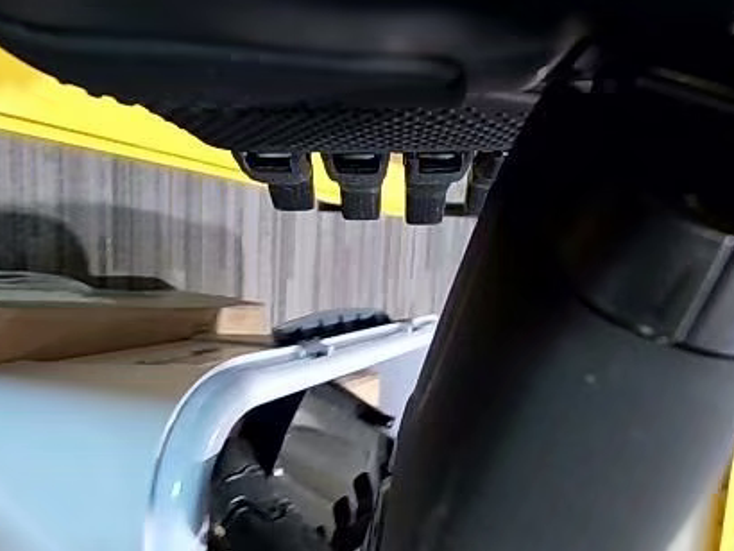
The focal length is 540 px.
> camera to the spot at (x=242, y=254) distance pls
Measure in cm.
98.8 cm, roughly.
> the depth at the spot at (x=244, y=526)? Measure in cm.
About 30.5 cm.
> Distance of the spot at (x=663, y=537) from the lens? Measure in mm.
The spot at (x=663, y=537) sits about 75 mm away.
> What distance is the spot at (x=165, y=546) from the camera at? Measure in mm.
320 mm, roughly.
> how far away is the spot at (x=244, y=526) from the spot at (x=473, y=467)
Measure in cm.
Roughly 26.7 cm.
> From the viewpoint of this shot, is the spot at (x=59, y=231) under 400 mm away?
no
